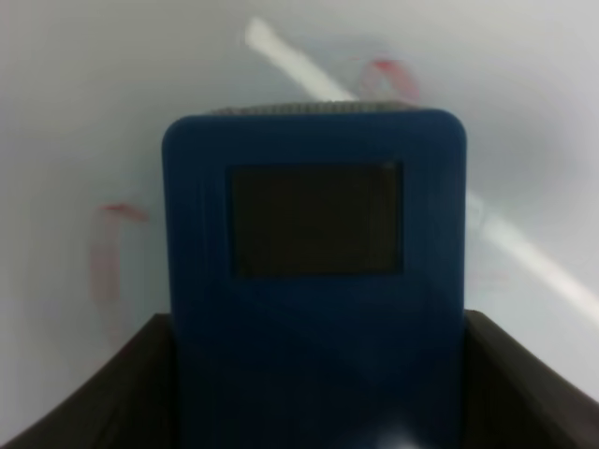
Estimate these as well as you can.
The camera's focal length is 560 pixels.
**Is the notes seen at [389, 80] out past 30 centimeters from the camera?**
no

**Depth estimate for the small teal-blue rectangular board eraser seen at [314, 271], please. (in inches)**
Close to 3.8 inches.

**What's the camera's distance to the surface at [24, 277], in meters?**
Estimated at 0.135 meters.

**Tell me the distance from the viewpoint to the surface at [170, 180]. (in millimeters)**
Looks like 96 millimeters.

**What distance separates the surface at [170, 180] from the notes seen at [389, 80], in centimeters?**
I'd say 6.0 centimeters.

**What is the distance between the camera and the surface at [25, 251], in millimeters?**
I'd say 134 millimeters.

